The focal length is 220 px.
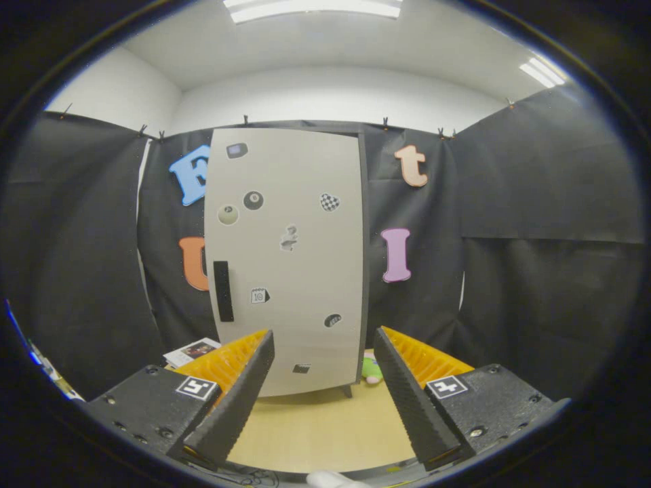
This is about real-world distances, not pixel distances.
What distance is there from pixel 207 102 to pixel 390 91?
171.2 centimetres

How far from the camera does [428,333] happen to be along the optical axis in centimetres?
110.4

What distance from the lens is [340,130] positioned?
508mm

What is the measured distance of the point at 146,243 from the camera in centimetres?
87.4

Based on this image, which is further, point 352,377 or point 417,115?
point 417,115

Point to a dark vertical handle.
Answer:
[222,290]

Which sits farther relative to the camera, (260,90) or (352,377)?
(260,90)

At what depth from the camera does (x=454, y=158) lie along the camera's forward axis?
3.481 feet

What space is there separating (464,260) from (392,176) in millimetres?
679

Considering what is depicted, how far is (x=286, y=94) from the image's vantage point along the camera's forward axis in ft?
4.655

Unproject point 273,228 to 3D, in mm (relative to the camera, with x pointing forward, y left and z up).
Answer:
(450, 109, 37)

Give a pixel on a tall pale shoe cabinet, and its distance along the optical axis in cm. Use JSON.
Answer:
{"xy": [288, 264], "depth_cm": 46.5}

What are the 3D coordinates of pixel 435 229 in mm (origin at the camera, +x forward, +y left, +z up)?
(1091, -606, 93)

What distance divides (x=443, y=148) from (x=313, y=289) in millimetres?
1249

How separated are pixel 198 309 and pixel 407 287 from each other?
1.092 m

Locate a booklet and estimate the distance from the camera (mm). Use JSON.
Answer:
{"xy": [191, 351], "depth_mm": 655}

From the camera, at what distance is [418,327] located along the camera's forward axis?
1.107 m

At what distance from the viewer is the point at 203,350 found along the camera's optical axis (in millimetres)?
687

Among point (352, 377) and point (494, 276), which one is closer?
point (352, 377)

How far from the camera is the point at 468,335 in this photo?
955mm
